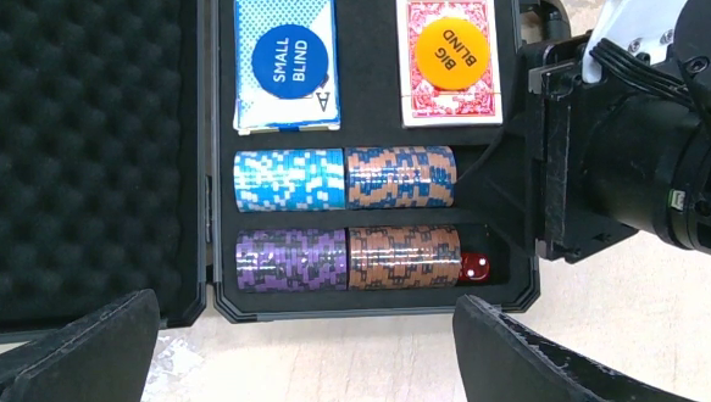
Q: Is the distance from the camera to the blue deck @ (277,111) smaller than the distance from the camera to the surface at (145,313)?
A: no
